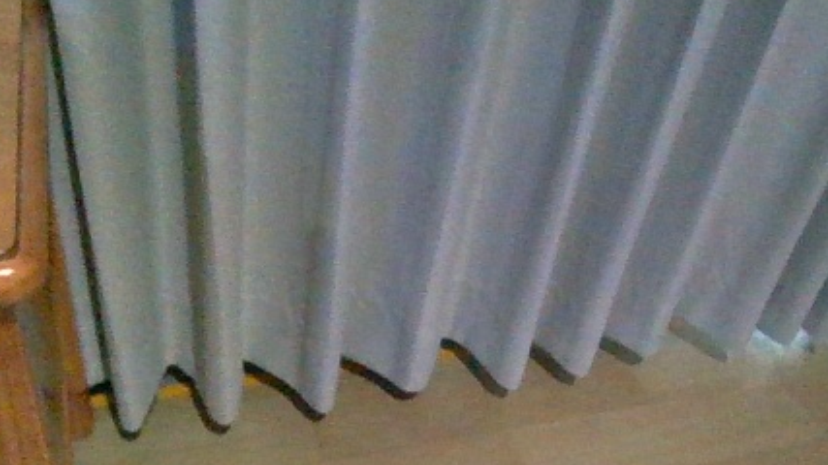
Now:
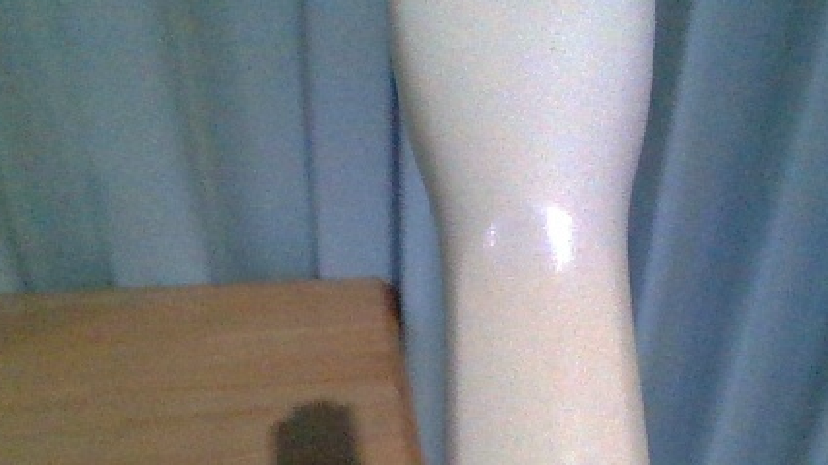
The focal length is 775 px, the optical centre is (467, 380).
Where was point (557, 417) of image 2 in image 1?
moved
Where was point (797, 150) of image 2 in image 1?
out of view
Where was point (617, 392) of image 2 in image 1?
moved
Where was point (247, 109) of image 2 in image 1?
out of view
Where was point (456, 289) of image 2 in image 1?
moved
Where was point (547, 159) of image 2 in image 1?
out of view
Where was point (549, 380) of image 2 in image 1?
moved
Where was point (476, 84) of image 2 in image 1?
out of view
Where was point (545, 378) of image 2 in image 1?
moved
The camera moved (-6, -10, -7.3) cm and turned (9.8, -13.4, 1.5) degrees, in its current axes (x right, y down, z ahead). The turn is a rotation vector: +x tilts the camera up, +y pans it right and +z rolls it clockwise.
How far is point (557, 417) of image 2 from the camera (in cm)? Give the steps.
Match in image 1: it moved, so can't triangulate
Depth ~ 8.0 cm
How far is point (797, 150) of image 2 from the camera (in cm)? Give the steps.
Match in image 1: out of view, so can't triangulate
Depth ~ 70.6 cm
